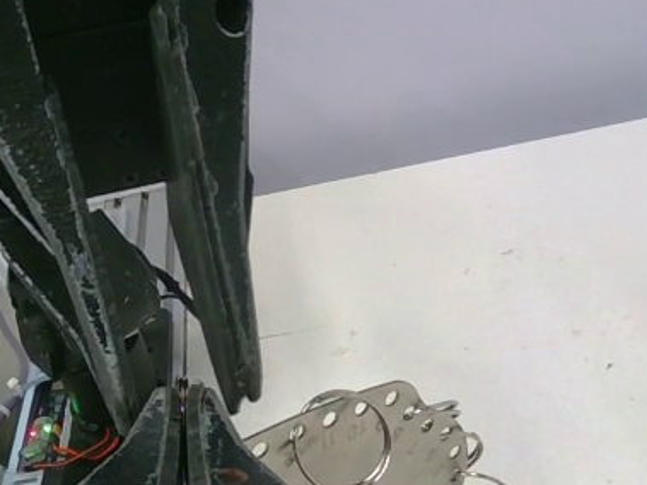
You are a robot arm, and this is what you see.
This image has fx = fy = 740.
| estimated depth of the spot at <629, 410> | 456 millimeters |
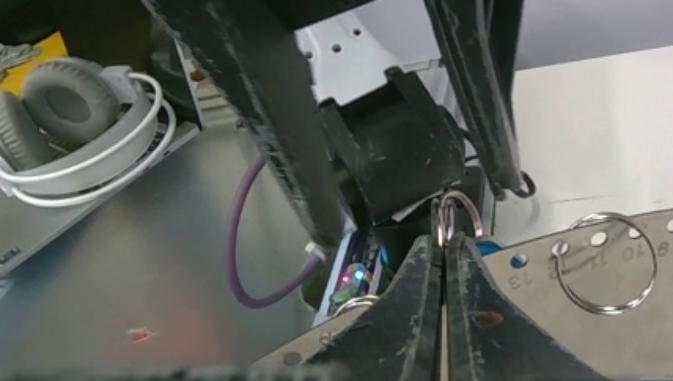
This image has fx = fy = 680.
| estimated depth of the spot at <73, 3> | 876 millimeters |
